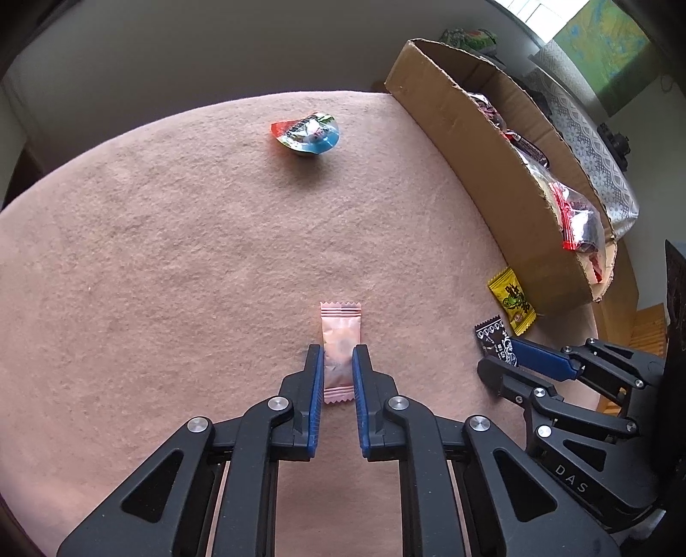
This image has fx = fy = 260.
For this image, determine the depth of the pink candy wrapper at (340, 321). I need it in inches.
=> 5.1
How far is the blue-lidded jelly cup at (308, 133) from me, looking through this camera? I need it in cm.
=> 13.8
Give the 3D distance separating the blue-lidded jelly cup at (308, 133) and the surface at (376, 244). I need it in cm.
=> 7.9
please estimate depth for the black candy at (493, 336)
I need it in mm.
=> 147
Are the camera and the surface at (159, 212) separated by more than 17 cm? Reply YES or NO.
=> NO
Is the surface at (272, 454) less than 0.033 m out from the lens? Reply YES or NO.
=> NO
